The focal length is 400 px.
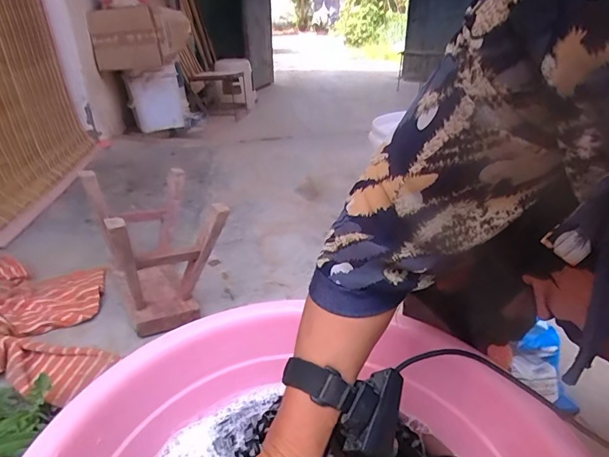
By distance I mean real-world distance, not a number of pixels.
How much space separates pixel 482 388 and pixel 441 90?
13.82 inches

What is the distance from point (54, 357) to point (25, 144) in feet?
2.42

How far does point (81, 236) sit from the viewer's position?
41.75 inches

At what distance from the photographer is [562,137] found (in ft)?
0.73

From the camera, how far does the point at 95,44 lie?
155.2cm

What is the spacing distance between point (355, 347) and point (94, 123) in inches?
63.91

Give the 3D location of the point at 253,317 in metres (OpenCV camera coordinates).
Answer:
(-0.068, 0.118, 0.532)

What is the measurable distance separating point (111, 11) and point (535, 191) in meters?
1.73

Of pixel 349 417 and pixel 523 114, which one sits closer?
pixel 523 114

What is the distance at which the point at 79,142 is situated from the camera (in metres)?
1.50

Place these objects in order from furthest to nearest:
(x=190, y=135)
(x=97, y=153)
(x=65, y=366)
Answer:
(x=190, y=135), (x=97, y=153), (x=65, y=366)

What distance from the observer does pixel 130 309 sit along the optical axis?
2.448ft

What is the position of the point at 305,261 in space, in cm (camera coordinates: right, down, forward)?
(0.2, 8.3, 101.2)

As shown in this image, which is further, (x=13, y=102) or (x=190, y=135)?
(x=190, y=135)

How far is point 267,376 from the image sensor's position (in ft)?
1.79

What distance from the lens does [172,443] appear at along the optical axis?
475 millimetres

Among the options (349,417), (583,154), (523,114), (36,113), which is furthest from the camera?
(36,113)

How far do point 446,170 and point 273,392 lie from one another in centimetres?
40.1

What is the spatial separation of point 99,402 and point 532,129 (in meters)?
0.44

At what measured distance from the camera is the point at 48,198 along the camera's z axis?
1150mm

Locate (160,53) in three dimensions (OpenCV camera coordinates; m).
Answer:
(-0.631, -0.766, 1.752)

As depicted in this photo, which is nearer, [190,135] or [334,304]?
[334,304]

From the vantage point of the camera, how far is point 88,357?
0.68m
